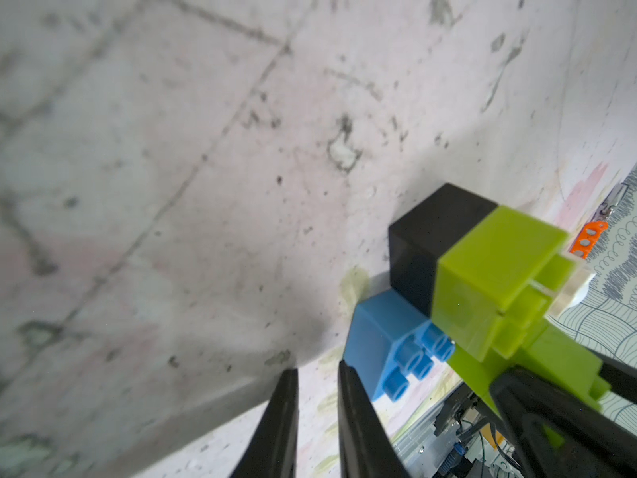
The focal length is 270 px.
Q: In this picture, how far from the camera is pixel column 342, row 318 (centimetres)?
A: 9.9
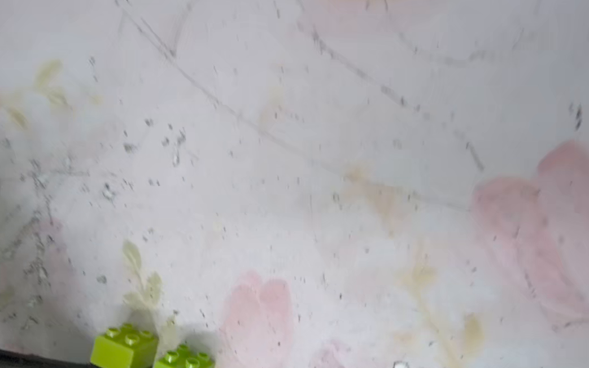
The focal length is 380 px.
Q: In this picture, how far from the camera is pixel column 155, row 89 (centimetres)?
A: 30.3
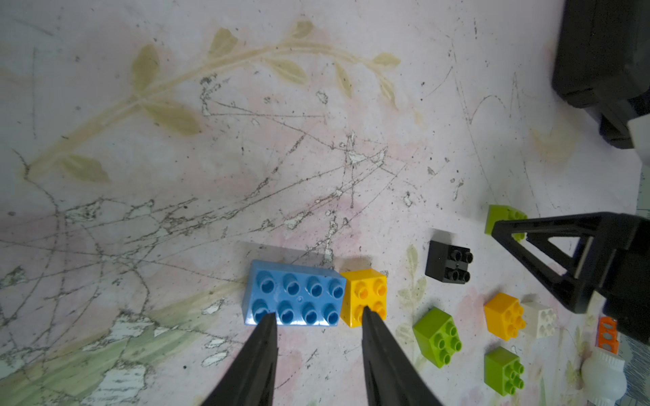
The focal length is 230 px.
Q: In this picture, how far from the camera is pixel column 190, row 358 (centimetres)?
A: 13.8
